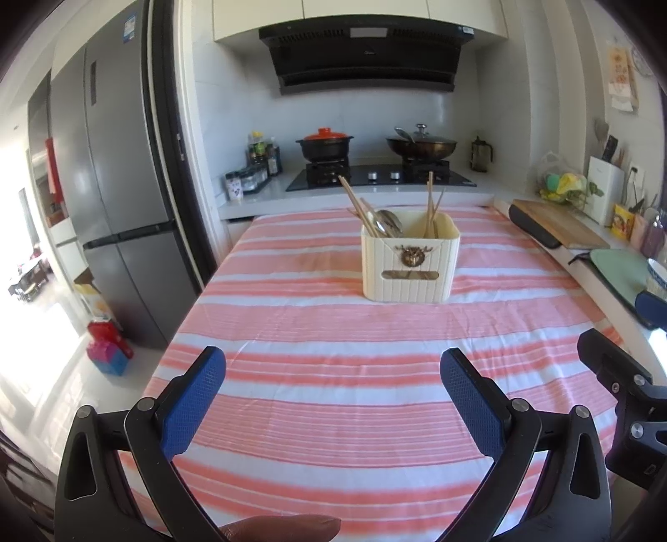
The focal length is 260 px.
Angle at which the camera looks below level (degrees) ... 33 deg
